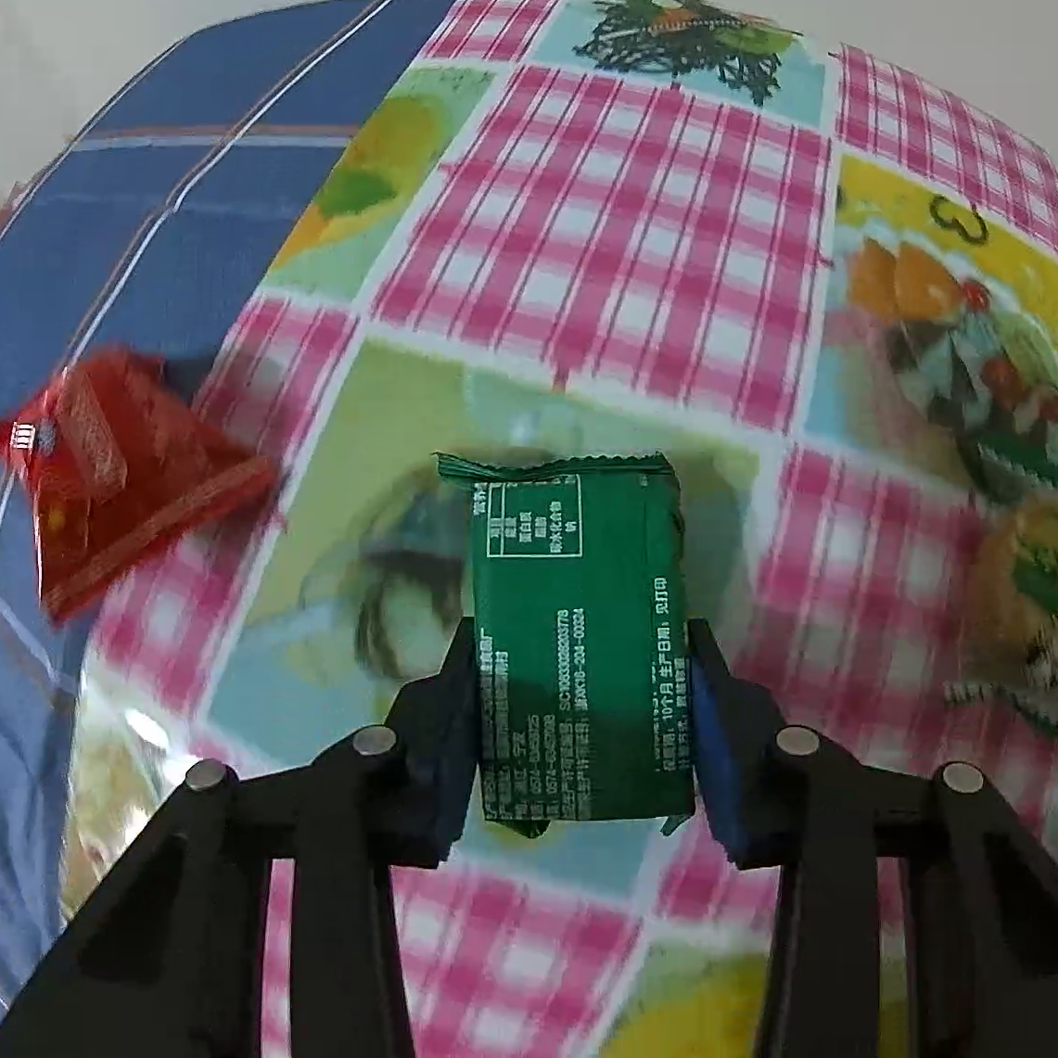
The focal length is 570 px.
For the bun bag seen at (1046, 586) to come late in a sideways sweep across the picture, which side should the sweep start on, right or left?
A. right B. left
B. left
Which way should the camera pan to bring the bun bag seen at (1046, 586) to the middle of the frame: right or left?
A. left B. right
B. right
